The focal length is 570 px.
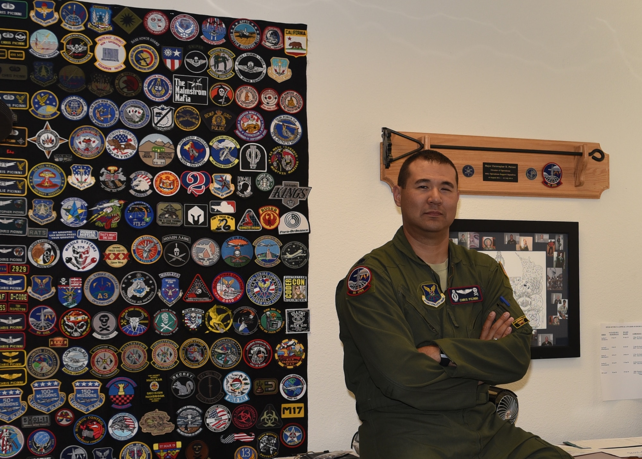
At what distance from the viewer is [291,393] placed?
2.40m

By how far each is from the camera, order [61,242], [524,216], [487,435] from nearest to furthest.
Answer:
[487,435]
[61,242]
[524,216]

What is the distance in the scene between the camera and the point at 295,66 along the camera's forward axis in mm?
2479

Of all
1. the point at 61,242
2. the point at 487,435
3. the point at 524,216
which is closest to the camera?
the point at 487,435

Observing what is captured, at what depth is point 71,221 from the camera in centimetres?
224

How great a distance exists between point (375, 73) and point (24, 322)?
1786mm

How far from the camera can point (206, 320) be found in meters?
2.34

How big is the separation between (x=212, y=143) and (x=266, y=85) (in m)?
0.35

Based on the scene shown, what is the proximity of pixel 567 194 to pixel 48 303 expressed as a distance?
234 centimetres

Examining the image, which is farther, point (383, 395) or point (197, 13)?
point (197, 13)

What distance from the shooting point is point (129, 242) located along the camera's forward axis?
2.29m

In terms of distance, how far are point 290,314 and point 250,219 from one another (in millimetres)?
438

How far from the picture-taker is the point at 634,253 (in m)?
2.80

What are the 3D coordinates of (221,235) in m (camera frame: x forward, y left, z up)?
(2.37, 0.41, -0.03)

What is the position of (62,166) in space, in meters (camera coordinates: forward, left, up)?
(2.25, 1.03, 0.25)

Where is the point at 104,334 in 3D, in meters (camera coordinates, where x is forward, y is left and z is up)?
(2.24, 0.86, -0.41)

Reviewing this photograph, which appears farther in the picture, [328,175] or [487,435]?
[328,175]

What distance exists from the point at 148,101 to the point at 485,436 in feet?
5.89

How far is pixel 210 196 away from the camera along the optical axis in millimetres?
2371

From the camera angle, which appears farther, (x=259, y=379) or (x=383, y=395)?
(x=259, y=379)

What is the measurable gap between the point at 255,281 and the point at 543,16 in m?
1.89

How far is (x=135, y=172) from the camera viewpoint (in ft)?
7.58

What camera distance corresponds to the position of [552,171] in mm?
2697
